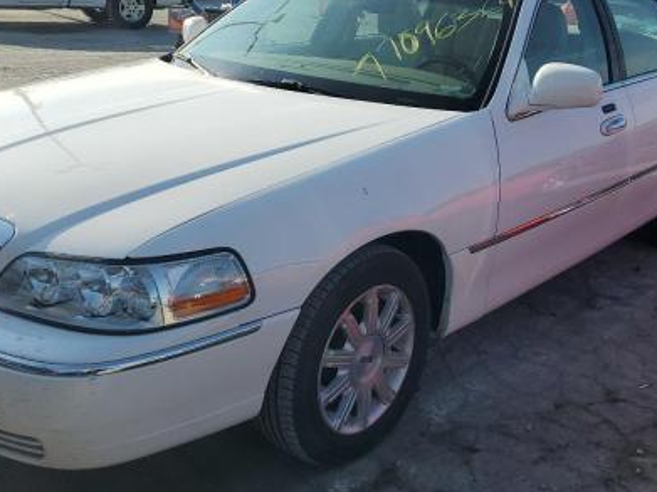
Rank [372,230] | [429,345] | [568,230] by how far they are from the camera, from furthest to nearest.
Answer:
[568,230] > [429,345] > [372,230]

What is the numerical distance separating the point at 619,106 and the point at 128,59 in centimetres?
981

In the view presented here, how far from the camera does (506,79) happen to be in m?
3.37

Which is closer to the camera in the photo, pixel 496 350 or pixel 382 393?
pixel 382 393

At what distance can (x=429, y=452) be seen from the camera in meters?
3.15

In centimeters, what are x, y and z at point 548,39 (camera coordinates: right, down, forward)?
(93, -88, 371)

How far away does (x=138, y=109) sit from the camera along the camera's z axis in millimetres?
3201

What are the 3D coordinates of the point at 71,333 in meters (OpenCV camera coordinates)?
(-0.66, 0.22, 2.25)

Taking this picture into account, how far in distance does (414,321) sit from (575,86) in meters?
1.07

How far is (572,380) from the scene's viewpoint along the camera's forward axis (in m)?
3.77

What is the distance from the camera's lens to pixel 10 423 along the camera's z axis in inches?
88.8

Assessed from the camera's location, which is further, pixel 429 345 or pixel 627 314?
pixel 627 314

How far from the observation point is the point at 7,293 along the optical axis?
2328 millimetres

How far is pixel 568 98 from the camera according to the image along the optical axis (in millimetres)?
3266

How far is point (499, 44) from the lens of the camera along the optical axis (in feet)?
11.3

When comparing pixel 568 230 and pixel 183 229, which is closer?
pixel 183 229

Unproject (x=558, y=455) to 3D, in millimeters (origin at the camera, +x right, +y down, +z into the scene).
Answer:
(828, 755, 3183)

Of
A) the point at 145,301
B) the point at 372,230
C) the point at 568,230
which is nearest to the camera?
the point at 145,301

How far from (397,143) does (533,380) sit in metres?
1.37

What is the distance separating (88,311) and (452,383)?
184 centimetres

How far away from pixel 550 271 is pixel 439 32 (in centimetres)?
115

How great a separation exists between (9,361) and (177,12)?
14857 mm

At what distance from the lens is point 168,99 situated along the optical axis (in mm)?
3321
